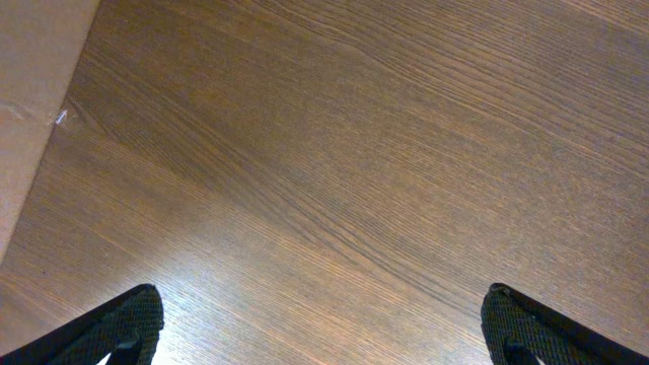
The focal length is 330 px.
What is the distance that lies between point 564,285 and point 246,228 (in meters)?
0.28

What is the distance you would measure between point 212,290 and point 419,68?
287mm

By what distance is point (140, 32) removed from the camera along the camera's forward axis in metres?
0.33

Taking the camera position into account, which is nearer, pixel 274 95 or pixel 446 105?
pixel 446 105

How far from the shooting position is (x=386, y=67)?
0.29m

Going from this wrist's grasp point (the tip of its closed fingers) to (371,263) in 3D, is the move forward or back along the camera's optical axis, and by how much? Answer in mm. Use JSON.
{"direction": "forward", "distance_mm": 205}

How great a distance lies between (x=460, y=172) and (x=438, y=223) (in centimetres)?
4.8

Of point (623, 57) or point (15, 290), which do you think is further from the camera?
point (15, 290)

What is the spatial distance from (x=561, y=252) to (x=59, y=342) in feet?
1.08

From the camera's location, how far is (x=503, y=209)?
0.28 m

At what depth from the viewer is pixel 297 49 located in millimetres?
304

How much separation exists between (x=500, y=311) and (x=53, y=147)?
0.43m

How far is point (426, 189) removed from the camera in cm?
29.1

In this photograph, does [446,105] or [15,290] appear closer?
[446,105]

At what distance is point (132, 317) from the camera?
0.08m

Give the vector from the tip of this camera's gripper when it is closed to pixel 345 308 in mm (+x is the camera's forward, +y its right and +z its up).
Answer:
(211, 19, -83)

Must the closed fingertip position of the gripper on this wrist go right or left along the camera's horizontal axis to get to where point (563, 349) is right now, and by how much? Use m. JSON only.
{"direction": "right", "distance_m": 0.048}

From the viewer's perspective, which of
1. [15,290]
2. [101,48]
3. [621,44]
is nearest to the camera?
[621,44]

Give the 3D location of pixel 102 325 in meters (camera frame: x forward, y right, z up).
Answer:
(0.071, -0.049, -0.031)

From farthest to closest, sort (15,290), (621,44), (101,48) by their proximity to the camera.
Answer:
1. (15,290)
2. (101,48)
3. (621,44)

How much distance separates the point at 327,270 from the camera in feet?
1.01

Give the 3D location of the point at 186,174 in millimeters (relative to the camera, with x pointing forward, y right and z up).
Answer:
(326, -139, 9)

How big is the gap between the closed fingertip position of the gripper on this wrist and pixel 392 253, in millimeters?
213

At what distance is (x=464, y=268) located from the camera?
28.8 centimetres

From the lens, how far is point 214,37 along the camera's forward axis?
31.6 cm

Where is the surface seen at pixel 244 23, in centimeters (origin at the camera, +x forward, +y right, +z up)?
(31.1, -7.7, 15.2)

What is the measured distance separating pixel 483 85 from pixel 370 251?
17.5cm
